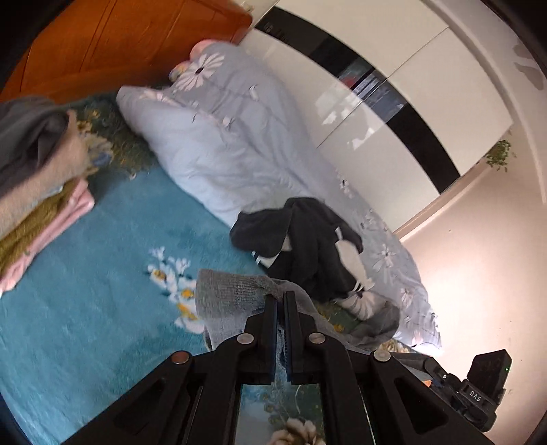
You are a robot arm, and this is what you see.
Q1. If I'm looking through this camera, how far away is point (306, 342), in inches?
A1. 3.0 in

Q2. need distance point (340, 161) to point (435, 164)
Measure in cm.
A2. 88.8 cm

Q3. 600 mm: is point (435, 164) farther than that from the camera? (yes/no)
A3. yes

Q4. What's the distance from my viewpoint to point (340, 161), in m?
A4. 1.565 m

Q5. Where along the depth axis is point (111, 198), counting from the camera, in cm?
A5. 35.8 cm

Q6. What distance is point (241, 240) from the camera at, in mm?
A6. 491 mm

